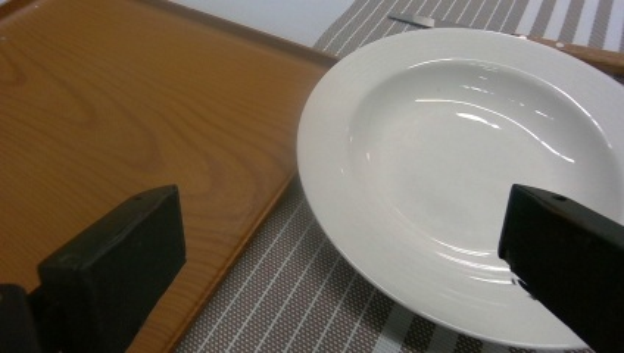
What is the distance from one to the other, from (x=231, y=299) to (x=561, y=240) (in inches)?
6.05

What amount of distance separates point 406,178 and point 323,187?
0.061m

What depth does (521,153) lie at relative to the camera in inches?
8.19

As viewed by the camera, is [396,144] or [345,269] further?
[396,144]

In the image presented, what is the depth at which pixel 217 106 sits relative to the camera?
25.1 cm

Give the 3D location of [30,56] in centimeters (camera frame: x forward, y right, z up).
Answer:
(29.6, -26.2, 11.1)

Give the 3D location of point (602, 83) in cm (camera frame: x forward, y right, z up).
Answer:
(20.3, 18.6, 5.9)

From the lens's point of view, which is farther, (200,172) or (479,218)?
(200,172)

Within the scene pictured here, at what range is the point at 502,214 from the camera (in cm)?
18.9

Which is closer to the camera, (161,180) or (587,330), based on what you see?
(587,330)

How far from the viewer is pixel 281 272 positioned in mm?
182

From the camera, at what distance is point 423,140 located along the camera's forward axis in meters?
0.217

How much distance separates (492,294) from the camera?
14.7cm

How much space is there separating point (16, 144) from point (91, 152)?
6.3 centimetres

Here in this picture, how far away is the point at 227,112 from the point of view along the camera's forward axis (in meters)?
0.247

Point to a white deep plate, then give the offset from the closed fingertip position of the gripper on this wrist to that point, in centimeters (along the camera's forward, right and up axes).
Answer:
[473,177], offset (8.9, 9.3, 0.6)

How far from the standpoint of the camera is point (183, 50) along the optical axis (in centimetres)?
28.9

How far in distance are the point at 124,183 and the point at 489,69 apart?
266mm
